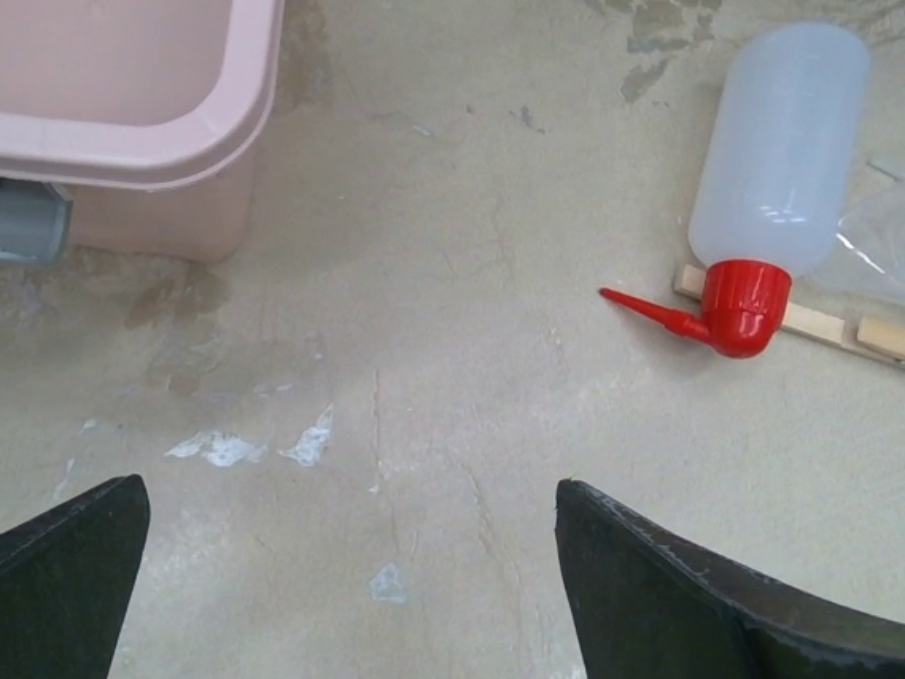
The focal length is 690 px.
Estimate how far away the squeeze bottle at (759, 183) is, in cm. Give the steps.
Actual size ≈ 6.3 cm
Edge pixels: (707, 153), (836, 227)
Size in the image = √((836 − 707)² + (227 − 153)²) = 149 px
Distance from the camera = focal length × actual size ÷ size in the image = 690 × 6.3 ÷ 149 = 29.2 cm
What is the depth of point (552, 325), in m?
0.324
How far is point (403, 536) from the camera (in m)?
0.302
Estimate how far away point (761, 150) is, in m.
0.295
